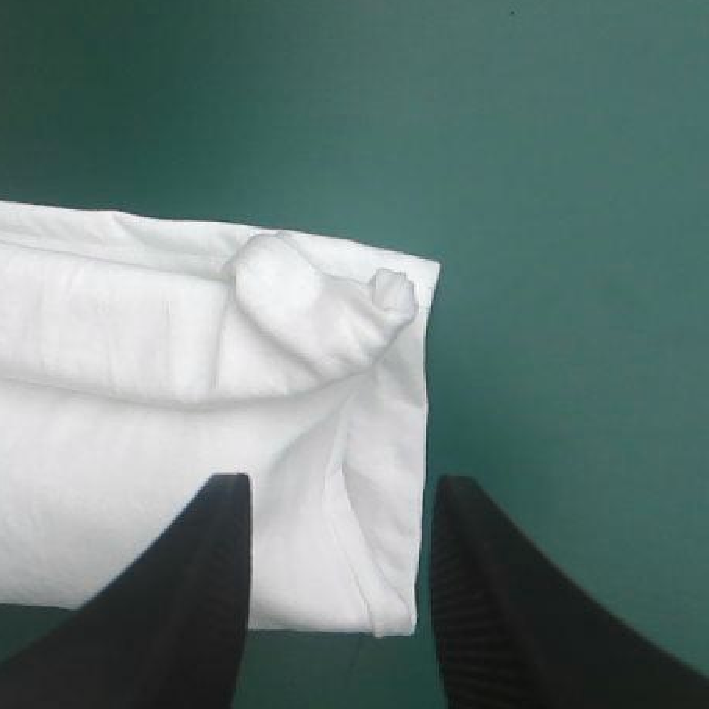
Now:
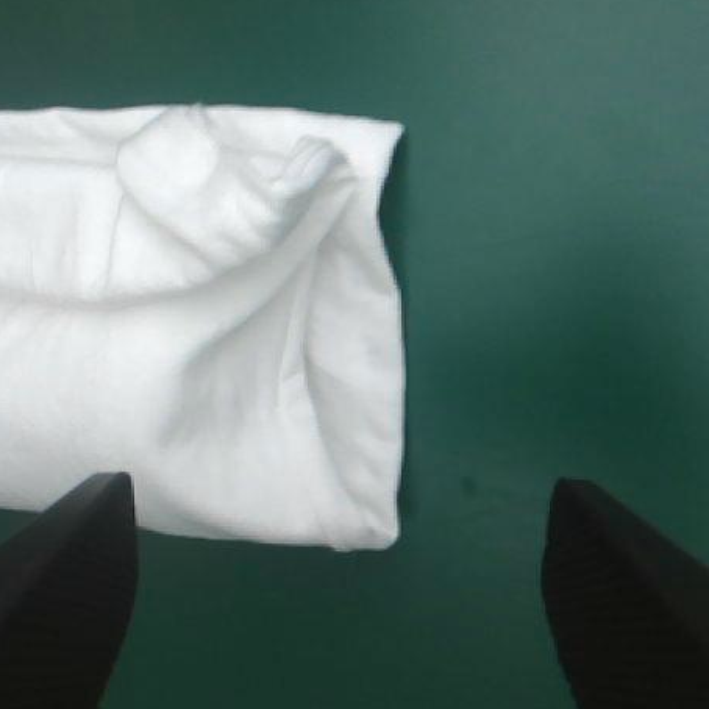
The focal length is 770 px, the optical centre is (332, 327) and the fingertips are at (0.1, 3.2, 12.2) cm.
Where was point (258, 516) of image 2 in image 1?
[315, 604]
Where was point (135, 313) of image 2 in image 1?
[221, 415]
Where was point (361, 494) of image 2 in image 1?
[393, 585]
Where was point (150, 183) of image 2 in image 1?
[267, 301]
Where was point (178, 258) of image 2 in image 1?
[284, 369]
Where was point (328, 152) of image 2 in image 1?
[408, 284]
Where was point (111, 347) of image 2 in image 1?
[200, 446]
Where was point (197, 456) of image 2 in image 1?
[268, 548]
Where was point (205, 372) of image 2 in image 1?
[281, 470]
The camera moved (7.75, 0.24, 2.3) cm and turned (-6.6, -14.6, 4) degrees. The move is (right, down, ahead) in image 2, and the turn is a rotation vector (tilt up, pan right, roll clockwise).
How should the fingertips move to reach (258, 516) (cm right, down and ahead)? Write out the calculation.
Same point in image 1: (315, 604)
Lens distortion: small
With the camera's turn undone = (315, 604) rotated by (6.6, 14.6, -4) degrees = (528, 507)
Shift in x = 528 - 258 = 270 px
Pixels from centre = 528 - 332 = 196 px
Depth = (focal length * move right - pixels from centre * move ahead) / shift = (770 * 7.75 - 196 * 2.3) / 270 = (5967.5 - 450.8) / 270 = 5516.7 / 270 = 20.4 cm
Right of the camera = (x - centre x) * depth / focal length = (258 - 332) * 20.4 / 770 = -2.0 cm
Down from the camera = (y - centre y) * depth / focal length = (516 - 327) * 20.4 / 770 = 5.0 cm
From the fingertips = (right, down, depth) - fingertips = (-2.0, 5.0, 20.4) - (0.1, 3.2, 12.2) = (-2.1, 1.8, 8.2) cm
Between the fingers? no
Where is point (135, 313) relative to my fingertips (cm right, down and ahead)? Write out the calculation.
Same point in image 1: (221, 415)
Lens distortion: small
With the camera's turn undone = (221, 415) rotated by (6.6, 14.6, -4) degrees = (422, 326)
Shift in x = 422 - 135 = 287 px
Pixels from centre = 422 - 332 = 90 px
Depth = (focal length * move right - pixels from centre * move ahead) / shift = (770 * 7.75 - 90 * 2.3) / 287 = (5967.5 - 207) / 287 = 5760.5 / 287 = 20.1 cm
Right of the camera = (x - centre x) * depth / focal length = (135 - 332) * 20.1 / 770 = -5.1 cm
Down from the camera = (y - centre y) * depth / focal length = (313 - 327) * 20.1 / 770 = -0.4 cm
From the fingertips = (right, down, depth) - fingertips = (-5.1, -0.4, 20.1) - (0.1, 3.2, 12.2) = (-5.2, -3.6, 7.9) cm
Between the fingers? no
